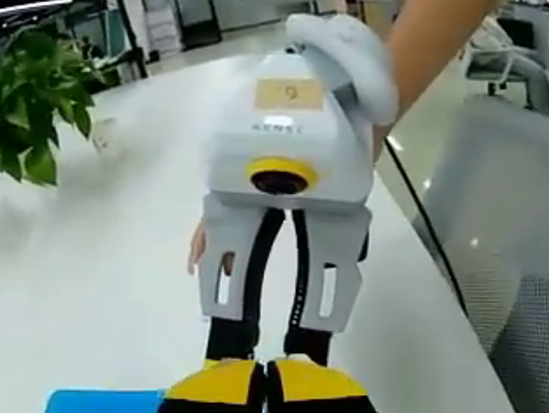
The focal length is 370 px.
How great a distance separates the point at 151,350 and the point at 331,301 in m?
0.227

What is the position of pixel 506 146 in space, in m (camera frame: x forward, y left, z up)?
(0.302, -0.224, 0.056)

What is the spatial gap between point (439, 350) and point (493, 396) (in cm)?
6.4

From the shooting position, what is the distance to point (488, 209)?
12.81 inches

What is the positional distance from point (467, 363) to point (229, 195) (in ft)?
0.771

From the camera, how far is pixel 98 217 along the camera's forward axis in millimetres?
559

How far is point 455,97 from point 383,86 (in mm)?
3318

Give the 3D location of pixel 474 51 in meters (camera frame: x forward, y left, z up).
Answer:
(1.848, -1.216, 0.918)

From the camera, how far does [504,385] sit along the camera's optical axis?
9.31 inches

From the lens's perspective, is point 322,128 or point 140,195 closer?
point 322,128

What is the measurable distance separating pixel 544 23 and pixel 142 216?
3.793 m

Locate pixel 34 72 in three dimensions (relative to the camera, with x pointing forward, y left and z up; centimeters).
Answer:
(51.2, 41.7, 23.0)

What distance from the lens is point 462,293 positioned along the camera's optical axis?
330mm

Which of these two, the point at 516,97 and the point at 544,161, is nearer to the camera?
the point at 544,161

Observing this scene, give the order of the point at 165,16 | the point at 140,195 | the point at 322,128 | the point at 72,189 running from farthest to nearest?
1. the point at 165,16
2. the point at 72,189
3. the point at 140,195
4. the point at 322,128

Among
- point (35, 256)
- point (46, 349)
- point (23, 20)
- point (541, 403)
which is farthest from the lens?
point (23, 20)

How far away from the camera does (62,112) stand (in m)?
0.552

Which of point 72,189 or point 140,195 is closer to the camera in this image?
point 140,195

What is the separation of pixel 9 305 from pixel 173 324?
26.6cm

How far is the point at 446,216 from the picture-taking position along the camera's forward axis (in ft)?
1.224

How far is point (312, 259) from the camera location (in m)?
0.177

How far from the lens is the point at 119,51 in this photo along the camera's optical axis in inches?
64.03

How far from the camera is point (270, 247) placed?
0.636ft
